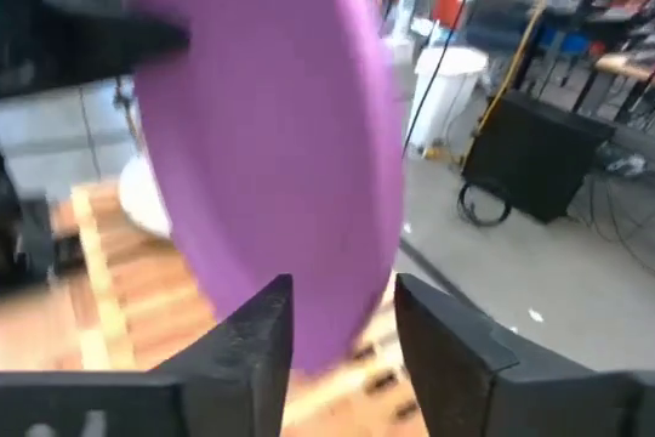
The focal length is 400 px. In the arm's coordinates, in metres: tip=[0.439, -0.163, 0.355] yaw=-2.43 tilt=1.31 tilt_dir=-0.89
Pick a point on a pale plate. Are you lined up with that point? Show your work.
Pale plate: pixel (142, 206)
Where the gripper would land if lowered vertically: (349, 289)
Gap right in the picture ≈ -0.169 m
Gap up in the picture ≈ 0.258 m
Picture right, in the arm's axes = (cos(yaw), sin(yaw)) = (cos(-2.43), sin(-2.43)) = (-0.757, -0.653)
Picture up, in the arm's axes = (-sin(yaw), cos(yaw)) = (0.653, -0.757)
Move = gap right × picture right + gap up × picture up = -0.169 × (-0.757, -0.653) + 0.258 × (0.653, -0.757) = (0.296, -0.085) m
New position = tip + move = (0.439, -0.163) + (0.296, -0.085) = (0.735, -0.248) m
Distance to move = √(0.296² + (-0.085)²) = 0.308 m
Lined up (within 0.02 m)? 0.308 ≥ 0.02, so no
